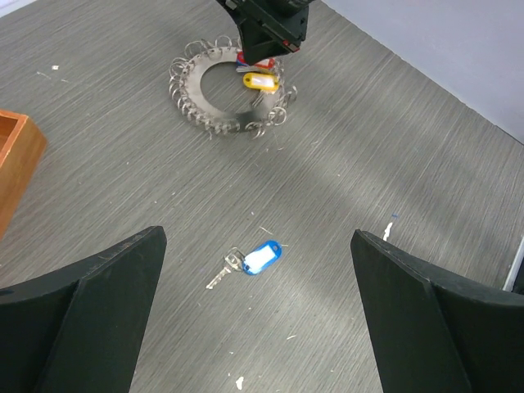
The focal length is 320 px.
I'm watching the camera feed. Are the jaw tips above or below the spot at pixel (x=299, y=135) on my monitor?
Below.
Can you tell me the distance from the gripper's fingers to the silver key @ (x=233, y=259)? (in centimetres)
20.1 centimetres.
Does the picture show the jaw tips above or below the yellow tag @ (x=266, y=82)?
Below.
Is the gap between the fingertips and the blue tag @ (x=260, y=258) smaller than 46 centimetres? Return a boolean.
True
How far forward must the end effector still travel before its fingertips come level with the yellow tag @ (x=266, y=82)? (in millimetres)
310 millimetres.
